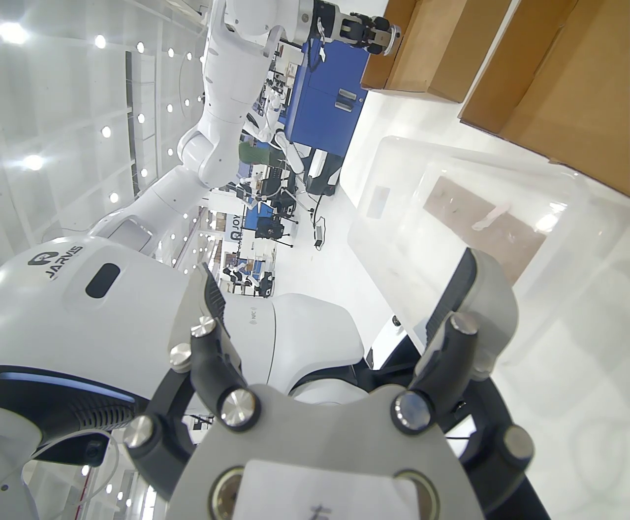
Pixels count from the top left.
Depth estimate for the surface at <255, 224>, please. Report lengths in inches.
154.4
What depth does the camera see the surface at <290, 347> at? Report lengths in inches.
16.6
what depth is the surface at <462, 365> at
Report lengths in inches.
2.5
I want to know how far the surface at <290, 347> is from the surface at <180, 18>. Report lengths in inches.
274.0
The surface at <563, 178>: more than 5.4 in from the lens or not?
Yes
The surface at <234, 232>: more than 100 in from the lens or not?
Yes
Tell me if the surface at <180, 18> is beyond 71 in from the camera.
Yes
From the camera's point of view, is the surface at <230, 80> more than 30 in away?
No
